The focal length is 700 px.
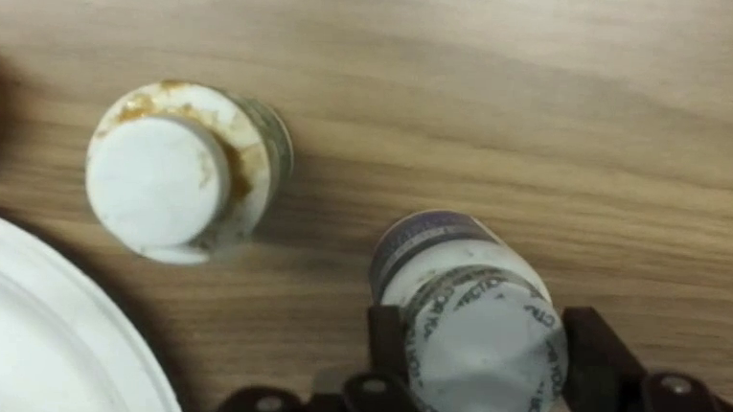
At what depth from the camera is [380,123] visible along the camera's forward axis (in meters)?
0.233

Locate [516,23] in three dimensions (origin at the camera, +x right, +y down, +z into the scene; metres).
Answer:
(0.048, -0.058, 0.229)

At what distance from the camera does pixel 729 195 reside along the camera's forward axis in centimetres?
24.0

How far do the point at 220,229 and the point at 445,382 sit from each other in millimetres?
62

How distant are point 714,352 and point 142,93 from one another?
0.690 ft

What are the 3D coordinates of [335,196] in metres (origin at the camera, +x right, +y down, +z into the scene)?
(-0.010, -0.003, 0.236)

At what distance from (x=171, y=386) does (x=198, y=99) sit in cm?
10.9

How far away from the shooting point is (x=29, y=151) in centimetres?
23.1

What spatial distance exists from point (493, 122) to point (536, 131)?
0.014 m

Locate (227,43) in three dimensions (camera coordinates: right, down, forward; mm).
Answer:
(-44, -52, 228)

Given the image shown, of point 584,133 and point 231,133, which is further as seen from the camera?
point 584,133

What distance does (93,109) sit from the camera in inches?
9.03

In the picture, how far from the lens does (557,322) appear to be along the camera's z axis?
6.23 inches

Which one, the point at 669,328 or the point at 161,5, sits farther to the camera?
the point at 669,328

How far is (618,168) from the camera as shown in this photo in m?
0.238

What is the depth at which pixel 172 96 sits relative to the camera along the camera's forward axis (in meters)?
0.156

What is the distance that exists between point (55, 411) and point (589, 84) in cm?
21.4

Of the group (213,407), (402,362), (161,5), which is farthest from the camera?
(213,407)

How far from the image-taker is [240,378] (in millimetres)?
245

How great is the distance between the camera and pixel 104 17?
0.225m

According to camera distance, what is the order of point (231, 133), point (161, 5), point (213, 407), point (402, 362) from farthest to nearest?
point (213, 407) → point (161, 5) → point (231, 133) → point (402, 362)

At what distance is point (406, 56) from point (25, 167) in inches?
5.12

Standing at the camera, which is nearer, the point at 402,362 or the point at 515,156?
the point at 402,362
